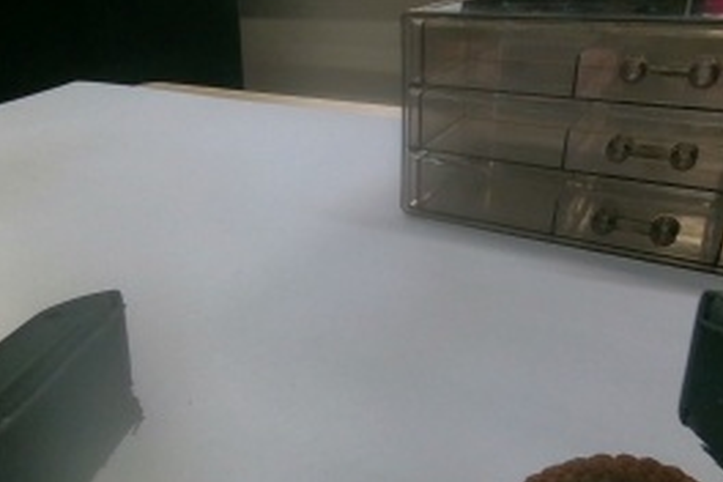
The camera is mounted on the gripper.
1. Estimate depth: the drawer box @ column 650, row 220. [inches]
Roughly 10.3 inches.
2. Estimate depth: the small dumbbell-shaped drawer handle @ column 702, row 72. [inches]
Roughly 8.9 inches.
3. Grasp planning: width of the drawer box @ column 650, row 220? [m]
Roughly 0.030 metres.
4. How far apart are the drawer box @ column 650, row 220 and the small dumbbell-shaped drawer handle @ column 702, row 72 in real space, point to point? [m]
Roughly 0.064 metres.
